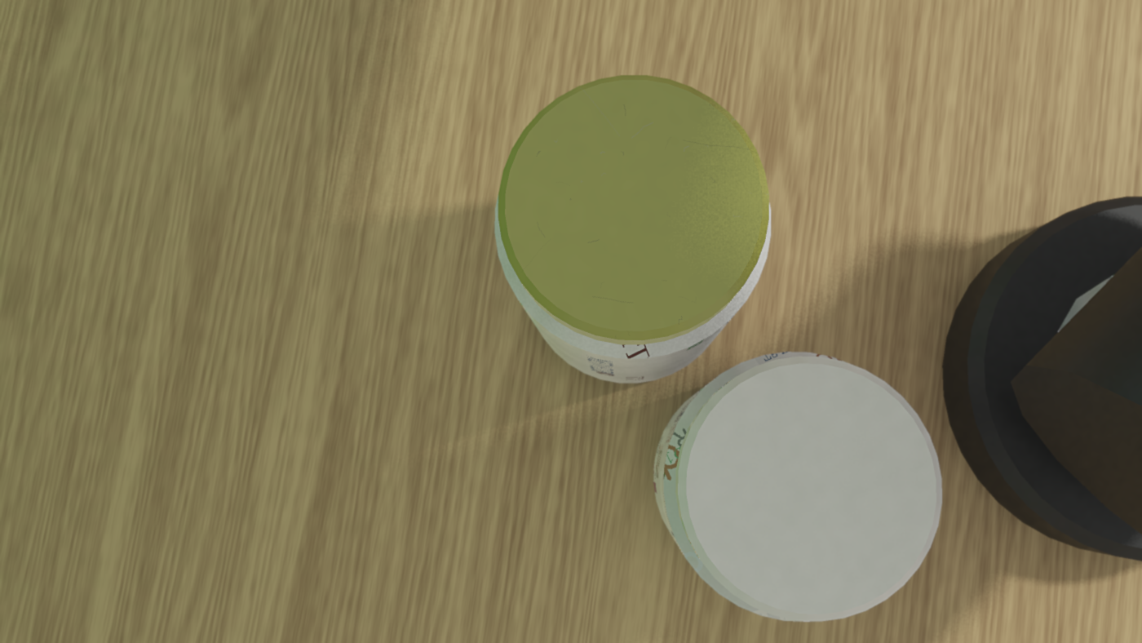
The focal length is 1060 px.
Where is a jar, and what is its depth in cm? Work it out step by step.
Location: (632, 224)
Endpoints: (538, 328), (725, 109)
Apparent size = sqrt((725 - 538)^2 + (328 - 109)^2) = 288 px
Real size: about 7.3 cm
Distance = focal length * real size / apparent size = 1060 * 7.3 / 288 = 26.9 cm
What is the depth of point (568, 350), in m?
0.305
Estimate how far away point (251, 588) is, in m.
0.376
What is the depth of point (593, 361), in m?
0.301
